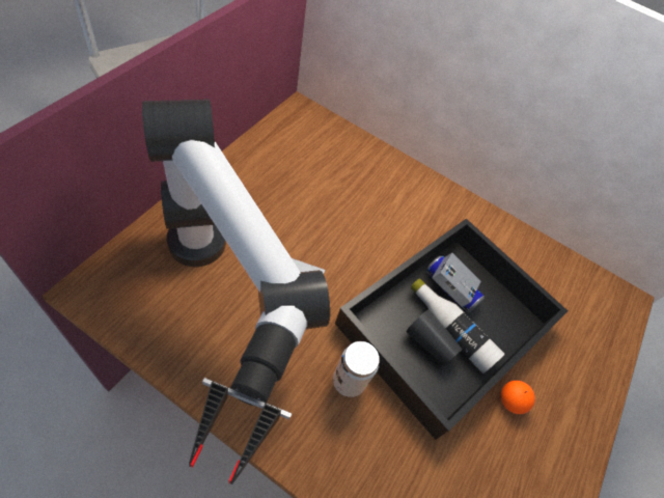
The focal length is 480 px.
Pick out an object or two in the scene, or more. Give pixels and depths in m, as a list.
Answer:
- cup (434,337): 0.964 m
- box (457,279): 1.036 m
- jar (356,368): 0.838 m
- bottle (461,328): 0.990 m

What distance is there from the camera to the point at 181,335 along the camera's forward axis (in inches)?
37.57

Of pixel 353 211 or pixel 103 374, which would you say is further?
pixel 103 374

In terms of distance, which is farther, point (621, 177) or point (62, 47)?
point (62, 47)

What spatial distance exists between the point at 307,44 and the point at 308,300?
81.3 centimetres

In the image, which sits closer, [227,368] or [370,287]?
[227,368]

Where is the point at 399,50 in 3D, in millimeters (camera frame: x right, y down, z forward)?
(160, -469, 1133)

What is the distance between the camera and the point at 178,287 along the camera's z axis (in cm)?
101.0

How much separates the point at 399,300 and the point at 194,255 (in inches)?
18.01

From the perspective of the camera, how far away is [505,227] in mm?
1240

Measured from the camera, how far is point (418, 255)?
1.056 meters

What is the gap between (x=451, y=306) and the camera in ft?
3.321

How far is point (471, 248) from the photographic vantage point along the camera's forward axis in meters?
1.156

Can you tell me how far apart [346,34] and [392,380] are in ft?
2.725

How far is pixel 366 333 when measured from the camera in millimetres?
935

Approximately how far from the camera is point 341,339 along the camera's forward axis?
100.1 centimetres

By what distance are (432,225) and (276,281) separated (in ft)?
1.879

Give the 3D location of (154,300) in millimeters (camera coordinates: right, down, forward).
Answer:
(-366, 106, 987)
